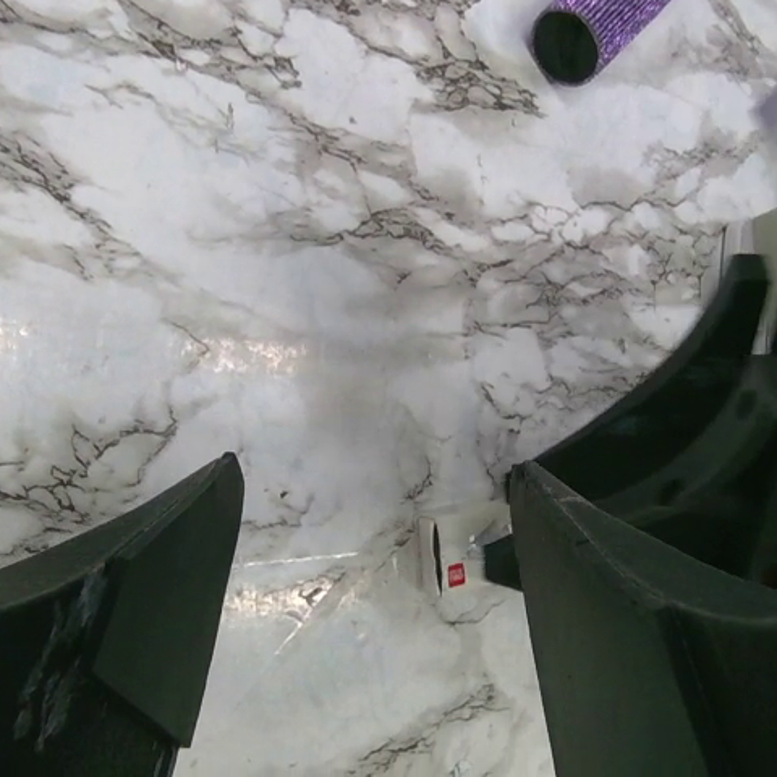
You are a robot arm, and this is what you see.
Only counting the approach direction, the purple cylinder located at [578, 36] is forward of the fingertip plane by 215mm.
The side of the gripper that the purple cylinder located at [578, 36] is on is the right.
